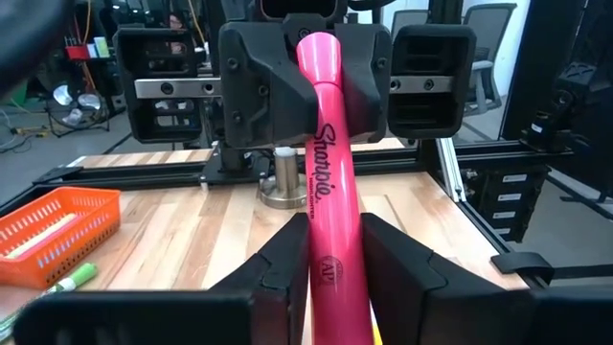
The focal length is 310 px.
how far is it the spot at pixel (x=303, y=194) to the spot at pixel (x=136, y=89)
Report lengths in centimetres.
36.8
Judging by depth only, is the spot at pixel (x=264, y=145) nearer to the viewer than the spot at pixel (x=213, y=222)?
yes
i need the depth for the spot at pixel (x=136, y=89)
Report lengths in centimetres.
15.6
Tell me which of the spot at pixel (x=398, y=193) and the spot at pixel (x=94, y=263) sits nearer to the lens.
spot at pixel (x=94, y=263)
